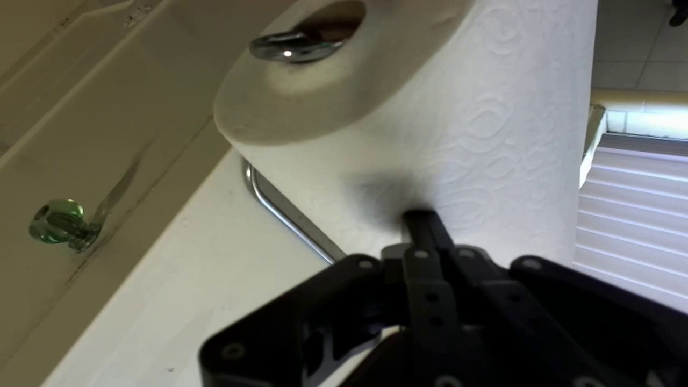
The green knob at [59, 222] lies at roughly 231 millimetres from the camera.
The metal holder at [292, 223] lies at roughly 273 millimetres from the camera.
Point [641, 164] lies at roughly 439 millimetres from the camera.
Point [416, 241] lies at roughly 140 millimetres from the camera.
Point [184, 231] lies at roughly 224 millimetres from the camera.
Point [611, 134] lies at roughly 529 millimetres from the camera.
The 3D distance between the green knob at [59, 222] and the metal holder at [292, 223] comes to 137 millimetres.
For point [59, 235] versus point [398, 214], closer to the camera is point [398, 214].
